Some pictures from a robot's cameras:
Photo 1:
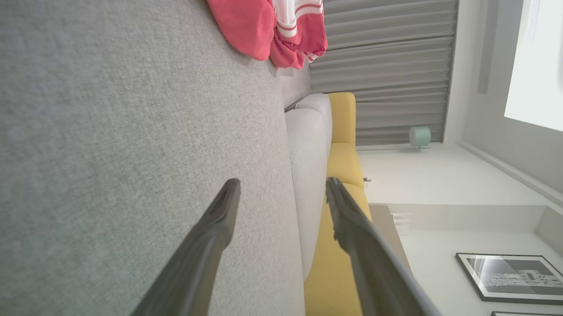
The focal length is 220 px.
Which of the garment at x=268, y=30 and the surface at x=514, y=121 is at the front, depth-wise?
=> From the camera's viewpoint, the closer of the garment at x=268, y=30 and the surface at x=514, y=121 is the garment at x=268, y=30.
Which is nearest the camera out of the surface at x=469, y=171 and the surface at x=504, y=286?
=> Looking at the surface at x=469, y=171 and the surface at x=504, y=286, what sits nearer the lens is the surface at x=504, y=286.
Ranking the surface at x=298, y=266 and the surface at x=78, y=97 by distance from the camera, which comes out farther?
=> In terms of distance to the camera, between the surface at x=298, y=266 and the surface at x=78, y=97 the larger belongs to the surface at x=298, y=266.
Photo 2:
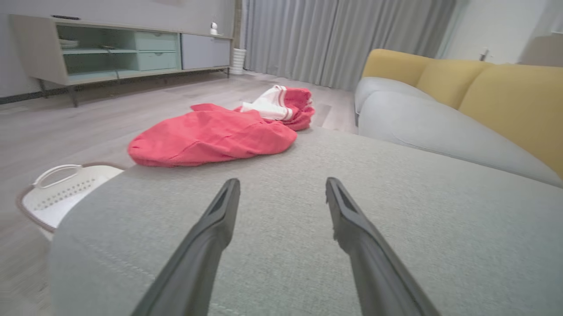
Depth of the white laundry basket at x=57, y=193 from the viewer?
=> The distance from the camera to the white laundry basket at x=57, y=193 comes out to 56 cm.
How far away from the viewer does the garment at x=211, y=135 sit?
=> The distance from the camera to the garment at x=211, y=135 is 31 cm.
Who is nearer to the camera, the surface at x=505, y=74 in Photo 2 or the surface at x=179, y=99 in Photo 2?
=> Of the surface at x=505, y=74 in Photo 2 and the surface at x=179, y=99 in Photo 2, the shallower in depth is the surface at x=505, y=74 in Photo 2.
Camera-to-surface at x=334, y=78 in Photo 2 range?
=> Seen from the camera, the surface at x=334, y=78 in Photo 2 lies at a depth of 355 cm.
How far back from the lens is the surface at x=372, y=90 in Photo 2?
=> Relative to the camera, the surface at x=372, y=90 in Photo 2 sits at a depth of 167 cm.
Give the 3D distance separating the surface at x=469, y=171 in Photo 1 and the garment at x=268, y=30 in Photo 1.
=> The 3D distance between the surface at x=469, y=171 in Photo 1 and the garment at x=268, y=30 in Photo 1 comes to 305 cm.
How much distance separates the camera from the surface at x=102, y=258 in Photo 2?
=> From where the picture was taken, the surface at x=102, y=258 in Photo 2 is about 20 cm away.
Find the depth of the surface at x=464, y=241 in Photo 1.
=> The camera sees the surface at x=464, y=241 in Photo 1 at a depth of 175 cm.
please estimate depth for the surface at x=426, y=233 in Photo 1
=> Judging by eye, the surface at x=426, y=233 in Photo 1 is 189 cm from the camera.
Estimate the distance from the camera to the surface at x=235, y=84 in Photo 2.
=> The depth of the surface at x=235, y=84 in Photo 2 is 264 cm.
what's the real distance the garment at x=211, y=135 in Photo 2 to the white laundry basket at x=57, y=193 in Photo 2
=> The garment at x=211, y=135 in Photo 2 and the white laundry basket at x=57, y=193 in Photo 2 sit about 58 cm from each other.
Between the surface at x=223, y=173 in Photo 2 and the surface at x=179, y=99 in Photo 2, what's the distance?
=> In the real scene, the surface at x=223, y=173 in Photo 2 and the surface at x=179, y=99 in Photo 2 are separated by 175 cm, point to point.
